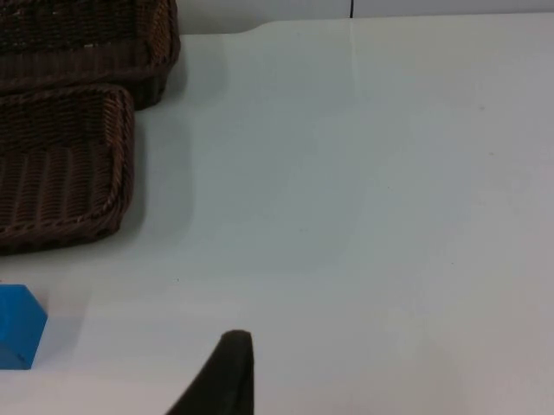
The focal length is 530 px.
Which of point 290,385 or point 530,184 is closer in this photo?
point 290,385

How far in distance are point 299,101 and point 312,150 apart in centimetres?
8.4

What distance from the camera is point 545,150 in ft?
1.791

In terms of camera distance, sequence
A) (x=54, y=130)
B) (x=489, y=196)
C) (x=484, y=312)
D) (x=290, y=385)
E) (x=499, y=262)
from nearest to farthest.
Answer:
(x=290, y=385) → (x=484, y=312) → (x=499, y=262) → (x=489, y=196) → (x=54, y=130)

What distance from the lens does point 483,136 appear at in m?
0.563

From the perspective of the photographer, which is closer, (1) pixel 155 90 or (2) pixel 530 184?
(2) pixel 530 184

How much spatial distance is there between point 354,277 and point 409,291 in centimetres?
4.6

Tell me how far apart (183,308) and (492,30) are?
1.779ft

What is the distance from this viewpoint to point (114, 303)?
1.480 ft

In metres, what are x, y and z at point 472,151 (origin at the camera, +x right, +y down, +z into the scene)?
(0.203, -0.073, 0.549)

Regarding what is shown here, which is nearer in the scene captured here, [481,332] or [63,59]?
[481,332]

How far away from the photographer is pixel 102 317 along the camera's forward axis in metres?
0.443

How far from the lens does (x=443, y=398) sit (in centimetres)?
38.6

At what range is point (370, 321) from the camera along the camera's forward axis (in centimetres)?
42.9

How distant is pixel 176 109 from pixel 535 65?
0.432 meters

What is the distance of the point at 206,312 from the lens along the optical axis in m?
0.441

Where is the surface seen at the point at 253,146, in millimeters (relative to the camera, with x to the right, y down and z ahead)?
(-25, -82, 570)

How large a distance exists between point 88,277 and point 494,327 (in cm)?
34.4

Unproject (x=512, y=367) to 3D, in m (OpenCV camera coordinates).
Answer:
(0.177, 0.109, 0.398)

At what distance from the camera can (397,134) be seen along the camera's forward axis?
571 mm

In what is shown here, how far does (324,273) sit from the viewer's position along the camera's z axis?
1.510 feet

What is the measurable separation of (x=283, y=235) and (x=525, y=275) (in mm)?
210

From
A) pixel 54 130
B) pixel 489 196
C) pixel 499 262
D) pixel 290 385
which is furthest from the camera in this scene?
pixel 54 130
